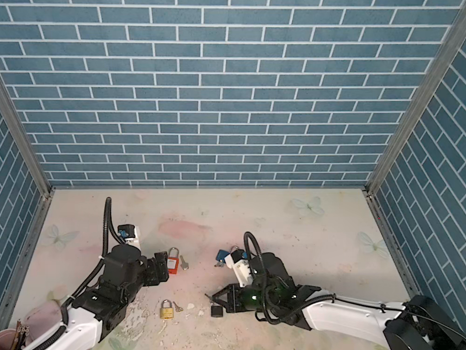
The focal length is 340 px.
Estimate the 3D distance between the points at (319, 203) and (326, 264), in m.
0.257
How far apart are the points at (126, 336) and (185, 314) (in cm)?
16.4
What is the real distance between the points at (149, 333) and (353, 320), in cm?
53.0
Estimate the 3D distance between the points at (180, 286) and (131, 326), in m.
0.174
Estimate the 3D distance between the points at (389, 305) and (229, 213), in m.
0.686
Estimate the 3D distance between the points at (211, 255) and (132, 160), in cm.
43.2
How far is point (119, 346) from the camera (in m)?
0.877
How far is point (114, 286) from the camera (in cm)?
63.9
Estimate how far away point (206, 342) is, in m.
0.886
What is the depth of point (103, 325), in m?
0.592
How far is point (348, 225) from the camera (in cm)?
114.2
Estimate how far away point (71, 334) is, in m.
0.533
